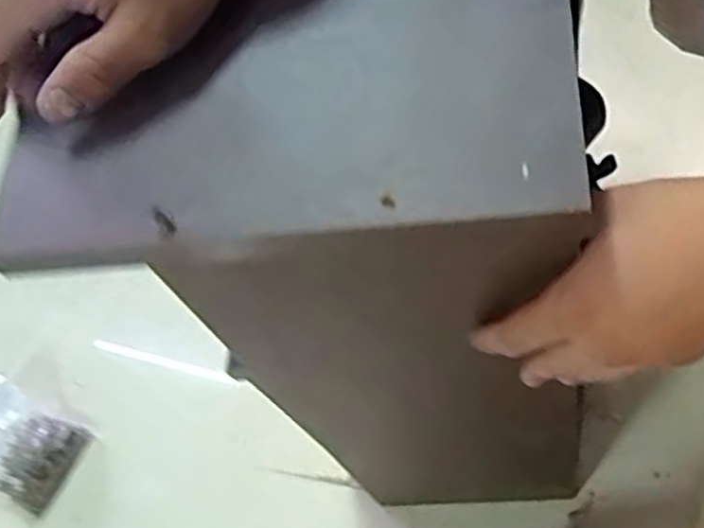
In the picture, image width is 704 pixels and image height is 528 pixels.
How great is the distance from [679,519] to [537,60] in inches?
20.65

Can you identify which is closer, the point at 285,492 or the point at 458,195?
the point at 458,195

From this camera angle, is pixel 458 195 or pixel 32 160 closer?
pixel 458 195

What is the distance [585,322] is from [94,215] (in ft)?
0.722

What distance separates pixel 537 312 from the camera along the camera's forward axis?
13.29 inches

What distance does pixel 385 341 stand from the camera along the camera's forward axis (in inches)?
22.06

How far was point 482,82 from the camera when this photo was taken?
13.03 inches

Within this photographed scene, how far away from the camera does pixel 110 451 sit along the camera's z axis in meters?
0.885

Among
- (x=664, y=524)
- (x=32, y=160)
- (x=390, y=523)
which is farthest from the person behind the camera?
(x=390, y=523)

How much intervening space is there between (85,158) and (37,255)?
0.048 meters

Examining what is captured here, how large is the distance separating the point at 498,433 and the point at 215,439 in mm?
403

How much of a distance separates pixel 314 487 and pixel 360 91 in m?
0.580

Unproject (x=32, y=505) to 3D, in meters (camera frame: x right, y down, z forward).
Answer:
(-0.329, 0.260, 0.841)

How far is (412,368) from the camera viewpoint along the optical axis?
0.571 metres

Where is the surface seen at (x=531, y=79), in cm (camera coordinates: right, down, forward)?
(8.1, -8.1, 32.6)

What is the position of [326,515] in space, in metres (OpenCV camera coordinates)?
(-0.024, 0.279, 0.814)

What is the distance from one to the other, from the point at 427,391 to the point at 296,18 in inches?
12.18

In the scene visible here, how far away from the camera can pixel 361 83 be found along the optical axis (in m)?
0.351

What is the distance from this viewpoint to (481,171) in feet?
1.009

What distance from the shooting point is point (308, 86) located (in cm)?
35.8

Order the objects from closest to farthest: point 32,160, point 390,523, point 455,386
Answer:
point 32,160, point 455,386, point 390,523

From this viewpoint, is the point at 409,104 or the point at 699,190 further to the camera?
the point at 409,104

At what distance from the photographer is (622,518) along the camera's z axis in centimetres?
67.9
